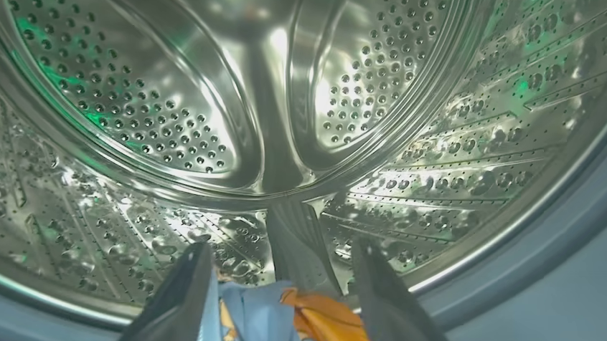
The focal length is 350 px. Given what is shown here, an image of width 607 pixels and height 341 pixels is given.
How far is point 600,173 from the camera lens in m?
0.149

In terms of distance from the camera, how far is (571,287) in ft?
0.488

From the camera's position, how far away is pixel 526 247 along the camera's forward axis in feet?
0.564

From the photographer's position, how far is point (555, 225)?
163mm

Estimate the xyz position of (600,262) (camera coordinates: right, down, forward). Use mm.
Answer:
(120, 37, 141)

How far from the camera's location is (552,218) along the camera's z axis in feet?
0.545

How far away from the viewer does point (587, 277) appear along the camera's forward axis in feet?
0.474

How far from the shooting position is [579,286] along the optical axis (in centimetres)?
14.6

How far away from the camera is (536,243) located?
16.9cm

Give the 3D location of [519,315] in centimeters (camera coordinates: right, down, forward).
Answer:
(9.9, 6.7, 16.0)

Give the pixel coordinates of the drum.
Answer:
(119, 78)
